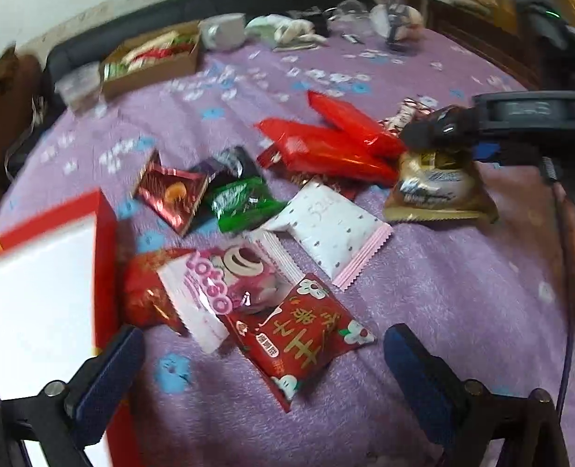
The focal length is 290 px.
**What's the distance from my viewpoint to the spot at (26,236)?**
The camera is 163mm from the spot at (26,236).

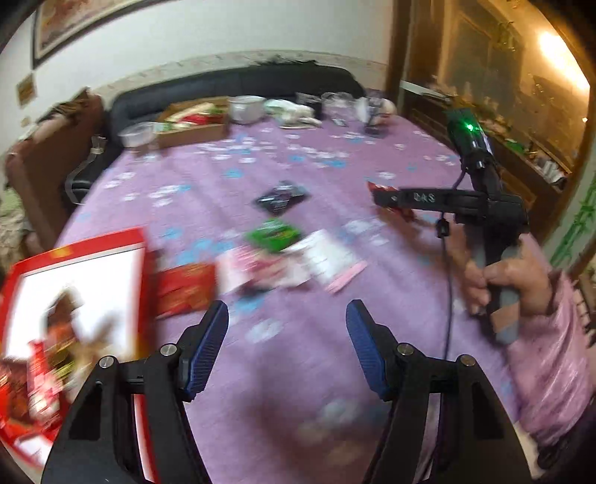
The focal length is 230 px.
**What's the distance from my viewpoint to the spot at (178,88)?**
The camera is 1108mm from the spot at (178,88).

